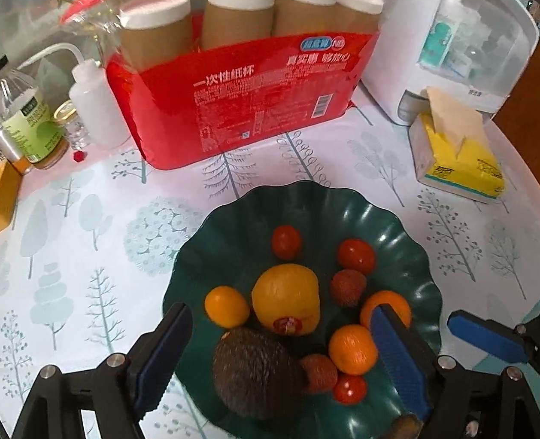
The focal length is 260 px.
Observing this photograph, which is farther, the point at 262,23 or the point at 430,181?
the point at 430,181

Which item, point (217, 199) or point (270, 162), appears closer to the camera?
point (217, 199)

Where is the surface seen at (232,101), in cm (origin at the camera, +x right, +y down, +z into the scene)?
(-3.6, -11.1, 22.9)

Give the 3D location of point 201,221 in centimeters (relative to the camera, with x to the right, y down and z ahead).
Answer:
(-6.8, 0.2, 25.7)

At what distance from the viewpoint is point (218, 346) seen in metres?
0.164

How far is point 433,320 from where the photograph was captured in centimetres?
19.2

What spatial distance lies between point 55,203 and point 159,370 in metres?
0.320

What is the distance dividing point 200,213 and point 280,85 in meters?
0.152

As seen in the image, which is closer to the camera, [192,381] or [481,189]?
[192,381]

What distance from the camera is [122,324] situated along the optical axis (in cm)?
20.2

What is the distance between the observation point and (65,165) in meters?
0.296

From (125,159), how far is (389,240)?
322 mm

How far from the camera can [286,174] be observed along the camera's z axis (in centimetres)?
29.1

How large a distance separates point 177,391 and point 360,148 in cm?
33.5

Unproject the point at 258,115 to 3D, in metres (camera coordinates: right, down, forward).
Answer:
(-0.013, -0.111, 0.265)

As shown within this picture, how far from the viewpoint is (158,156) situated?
10.27 inches

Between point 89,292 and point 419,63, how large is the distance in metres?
0.449

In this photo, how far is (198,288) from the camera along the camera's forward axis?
208 mm

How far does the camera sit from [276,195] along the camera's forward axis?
24.9 centimetres

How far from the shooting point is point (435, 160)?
0.260m

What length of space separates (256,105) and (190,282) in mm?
180
